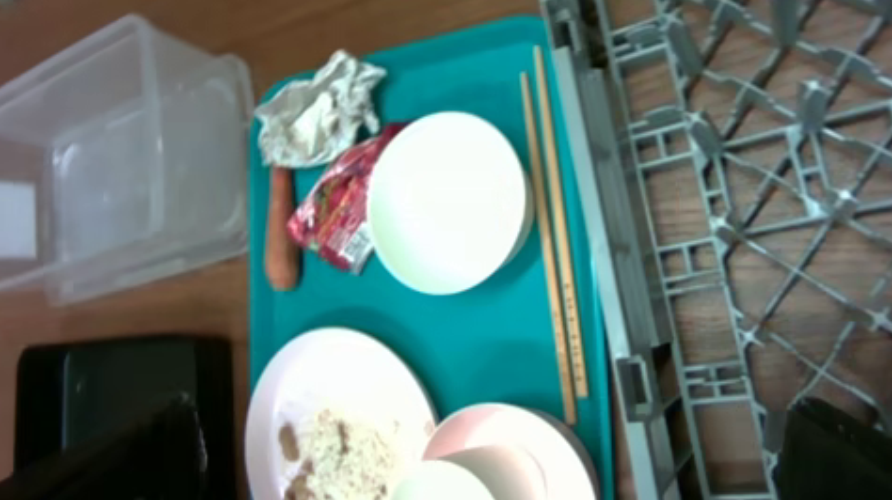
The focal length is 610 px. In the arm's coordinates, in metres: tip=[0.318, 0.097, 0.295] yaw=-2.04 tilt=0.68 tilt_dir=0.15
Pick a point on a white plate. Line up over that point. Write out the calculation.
White plate: at (337, 371)
Spot straight below the gripper: (705, 316)
Error right in the picture ≈ -0.272 m
Error up in the picture ≈ -0.052 m
Picture right, in the arm's axes = (cos(yaw), sin(yaw)) = (cos(-2.04), sin(-2.04)) = (-0.452, -0.892)
Picture up, in the arm's axes = (-sin(yaw), cos(yaw)) = (0.892, -0.452)
Move = error right · picture right + error up · picture up = -0.272 · (-0.452, -0.892) + (-0.052) · (0.892, -0.452) = (0.077, 0.266) m
Goal = tip + move = (0.318, 0.097) + (0.077, 0.266) = (0.395, 0.363) m
Distance to move = √(0.077² + 0.266²) = 0.277 m
Lined up already (within 0.02 m)? 0.277 ≥ 0.02, so no
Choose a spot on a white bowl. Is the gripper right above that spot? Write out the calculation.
White bowl: at (450, 196)
Spot straight below the gripper: (705, 316)
Error right in the picture ≈ -0.153 m
Error up in the picture ≈ 0.075 m
Picture right, in the arm's axes = (cos(yaw), sin(yaw)) = (cos(-2.04), sin(-2.04)) = (-0.452, -0.892)
Picture up, in the arm's axes = (-sin(yaw), cos(yaw)) = (0.892, -0.452)
Move = error right · picture right + error up · picture up = -0.153 · (-0.452, -0.892) + 0.075 · (0.892, -0.452) = (0.136, 0.103) m
Goal = tip + move = (0.318, 0.097) + (0.136, 0.103) = (0.454, 0.200) m
Distance to move = √(0.136² + 0.103²) = 0.171 m
Lined up (within 0.02 m)? 0.171 ≥ 0.02, so no
